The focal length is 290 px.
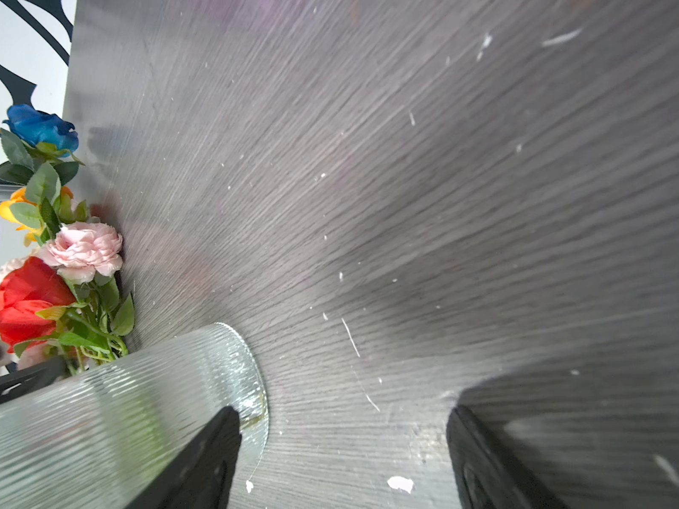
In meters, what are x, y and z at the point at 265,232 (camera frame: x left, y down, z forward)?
(0.039, -0.011, 0.154)

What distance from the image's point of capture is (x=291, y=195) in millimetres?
137

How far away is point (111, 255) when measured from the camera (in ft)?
1.082

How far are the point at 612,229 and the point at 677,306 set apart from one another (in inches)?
0.76

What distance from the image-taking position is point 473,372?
0.089 m

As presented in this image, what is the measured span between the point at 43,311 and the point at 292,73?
0.330 meters

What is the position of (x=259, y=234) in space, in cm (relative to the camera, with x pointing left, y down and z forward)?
(4.4, -1.0, 15.8)

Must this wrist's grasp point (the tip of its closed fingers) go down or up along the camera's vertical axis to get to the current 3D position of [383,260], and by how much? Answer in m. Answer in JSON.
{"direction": "up", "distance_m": 0.049}

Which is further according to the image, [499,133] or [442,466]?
[442,466]

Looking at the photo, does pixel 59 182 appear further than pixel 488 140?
Yes

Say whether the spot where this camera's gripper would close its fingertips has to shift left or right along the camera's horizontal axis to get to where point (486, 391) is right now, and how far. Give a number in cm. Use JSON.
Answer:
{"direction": "right", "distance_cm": 4.3}

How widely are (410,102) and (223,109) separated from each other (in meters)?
0.122

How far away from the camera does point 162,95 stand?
222mm

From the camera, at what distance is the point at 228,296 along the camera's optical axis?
0.188 metres

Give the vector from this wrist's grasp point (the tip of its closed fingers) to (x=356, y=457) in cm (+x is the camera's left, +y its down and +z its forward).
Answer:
(-0.5, 3.4, 3.3)

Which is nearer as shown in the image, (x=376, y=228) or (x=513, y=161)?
(x=513, y=161)

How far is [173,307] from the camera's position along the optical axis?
0.254 metres

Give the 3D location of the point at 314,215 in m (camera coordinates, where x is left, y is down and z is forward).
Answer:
(0.011, -0.016, 0.129)

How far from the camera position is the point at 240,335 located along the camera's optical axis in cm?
18.3

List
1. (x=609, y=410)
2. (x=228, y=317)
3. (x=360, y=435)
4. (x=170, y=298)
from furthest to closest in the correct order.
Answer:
(x=170, y=298)
(x=228, y=317)
(x=360, y=435)
(x=609, y=410)

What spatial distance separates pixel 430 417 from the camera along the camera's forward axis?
101mm

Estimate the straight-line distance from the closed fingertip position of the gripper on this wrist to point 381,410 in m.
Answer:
0.027

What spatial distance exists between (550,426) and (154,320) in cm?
32.5

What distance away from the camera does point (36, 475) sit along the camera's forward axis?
0.114m

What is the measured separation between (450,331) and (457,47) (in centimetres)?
8.2

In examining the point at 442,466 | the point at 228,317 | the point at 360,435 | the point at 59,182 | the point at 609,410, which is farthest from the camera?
the point at 59,182

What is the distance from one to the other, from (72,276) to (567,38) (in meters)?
0.414
